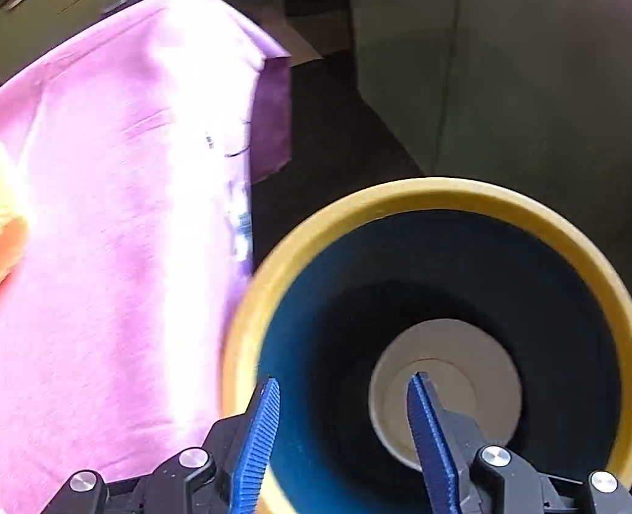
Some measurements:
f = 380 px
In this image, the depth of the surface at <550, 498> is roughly 5.8 cm.
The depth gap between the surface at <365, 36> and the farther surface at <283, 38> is 51.0 cm.
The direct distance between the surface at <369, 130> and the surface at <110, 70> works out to 86.0 cm.
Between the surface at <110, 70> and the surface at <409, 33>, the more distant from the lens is the surface at <409, 33>.
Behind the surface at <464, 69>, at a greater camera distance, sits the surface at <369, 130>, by 47.8 cm.
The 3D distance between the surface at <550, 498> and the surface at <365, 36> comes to 98.7 cm.
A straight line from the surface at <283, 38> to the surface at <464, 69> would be 104.4 cm long.
